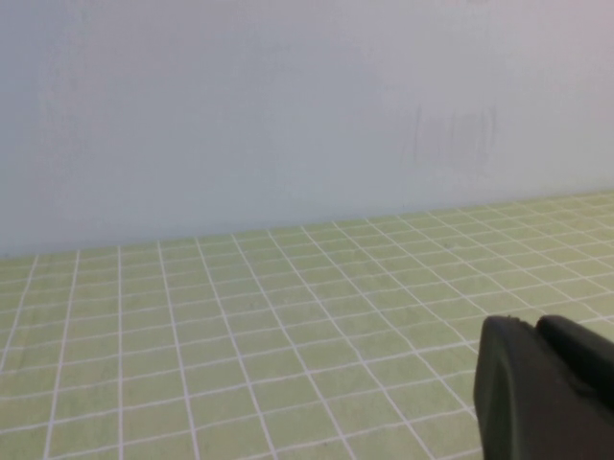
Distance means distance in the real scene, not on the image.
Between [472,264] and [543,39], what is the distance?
31.7 centimetres

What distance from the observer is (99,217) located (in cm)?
70.1

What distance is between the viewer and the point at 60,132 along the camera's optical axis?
65.1 centimetres

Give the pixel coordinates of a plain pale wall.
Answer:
[289,106]

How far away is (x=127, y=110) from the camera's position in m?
0.657

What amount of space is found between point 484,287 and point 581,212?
0.286m

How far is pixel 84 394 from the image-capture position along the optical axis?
1.451 feet

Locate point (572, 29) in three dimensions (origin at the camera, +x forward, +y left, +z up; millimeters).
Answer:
(736, -339, 263)

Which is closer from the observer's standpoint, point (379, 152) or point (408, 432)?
point (408, 432)

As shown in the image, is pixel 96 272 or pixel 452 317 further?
pixel 96 272

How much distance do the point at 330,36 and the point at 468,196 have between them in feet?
0.968

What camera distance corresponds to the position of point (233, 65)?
0.662m

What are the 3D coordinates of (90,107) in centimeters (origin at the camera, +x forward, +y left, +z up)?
(64.7, 23.6, 14.4)

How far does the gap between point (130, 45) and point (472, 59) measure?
0.406 metres

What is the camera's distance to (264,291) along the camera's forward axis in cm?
59.2

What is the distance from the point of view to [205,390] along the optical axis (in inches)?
17.32

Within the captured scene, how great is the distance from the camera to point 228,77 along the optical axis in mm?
666

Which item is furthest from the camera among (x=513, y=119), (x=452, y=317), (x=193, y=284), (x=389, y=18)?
(x=513, y=119)
